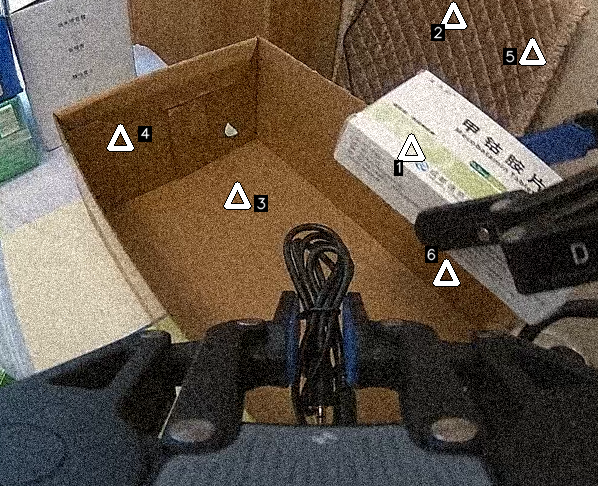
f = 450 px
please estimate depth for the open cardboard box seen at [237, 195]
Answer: The open cardboard box seen at [237, 195] sits about 464 millimetres away.
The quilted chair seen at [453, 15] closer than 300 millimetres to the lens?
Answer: no
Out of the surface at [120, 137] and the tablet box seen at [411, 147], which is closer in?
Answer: The tablet box seen at [411, 147] is closer to the camera.
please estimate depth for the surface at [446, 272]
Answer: I'd estimate 374 millimetres.
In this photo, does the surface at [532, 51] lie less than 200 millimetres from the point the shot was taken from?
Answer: no
